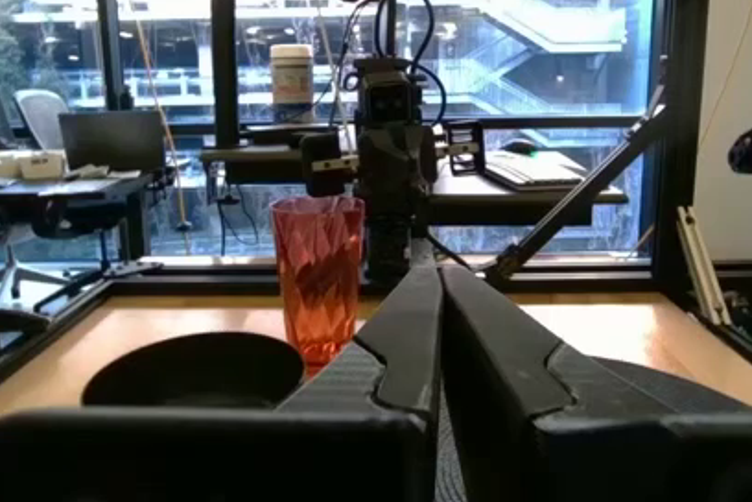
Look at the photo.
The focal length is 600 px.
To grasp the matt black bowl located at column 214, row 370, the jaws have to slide left.
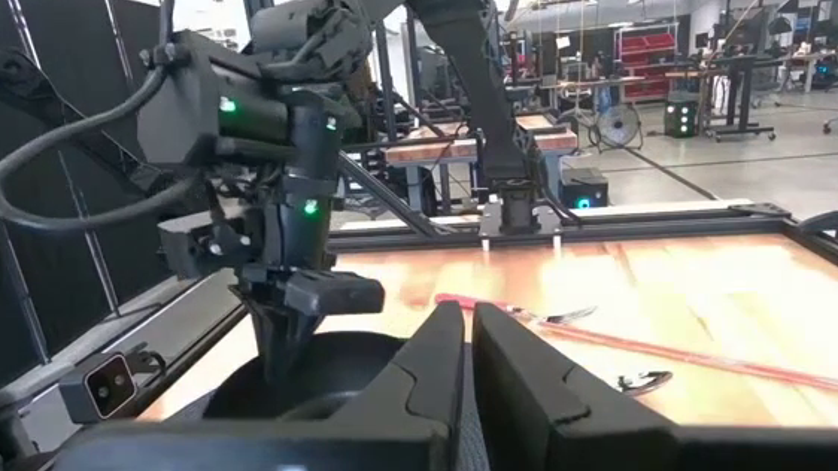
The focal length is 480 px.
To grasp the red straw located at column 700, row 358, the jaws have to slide right.
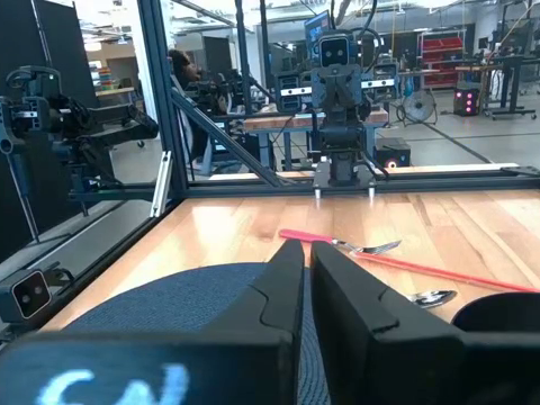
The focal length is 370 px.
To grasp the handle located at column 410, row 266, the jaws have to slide right.
